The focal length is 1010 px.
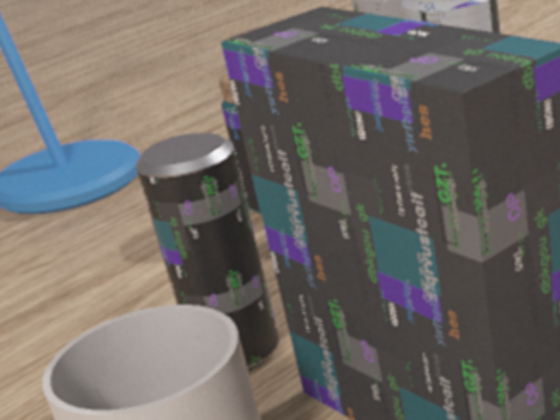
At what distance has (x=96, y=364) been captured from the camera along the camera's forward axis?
0.49 metres

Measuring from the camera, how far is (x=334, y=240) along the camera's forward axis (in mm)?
477

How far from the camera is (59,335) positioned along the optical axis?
2.265ft

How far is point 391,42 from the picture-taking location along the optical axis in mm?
438

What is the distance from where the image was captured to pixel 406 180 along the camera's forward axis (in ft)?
1.36

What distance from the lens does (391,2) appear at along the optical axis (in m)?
0.81
